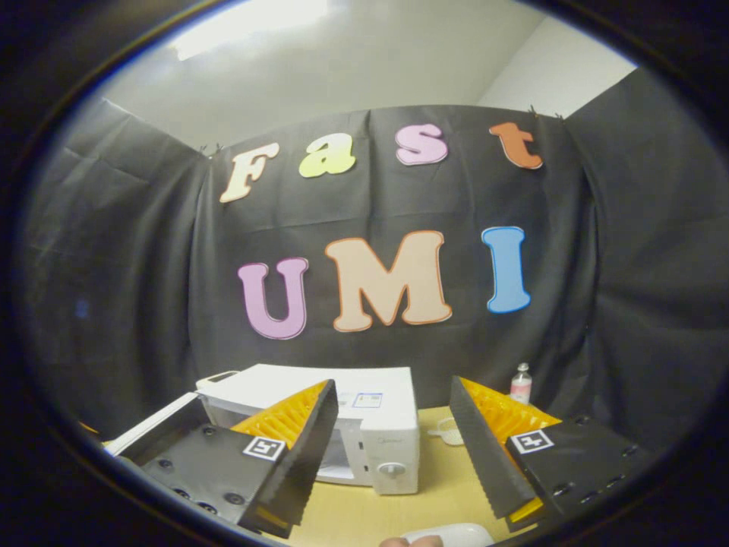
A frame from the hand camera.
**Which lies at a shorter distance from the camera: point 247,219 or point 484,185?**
point 484,185

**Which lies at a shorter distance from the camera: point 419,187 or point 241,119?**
point 419,187

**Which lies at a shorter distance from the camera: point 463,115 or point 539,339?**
point 539,339

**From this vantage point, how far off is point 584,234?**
60.3 centimetres

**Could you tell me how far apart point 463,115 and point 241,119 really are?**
189.1 centimetres

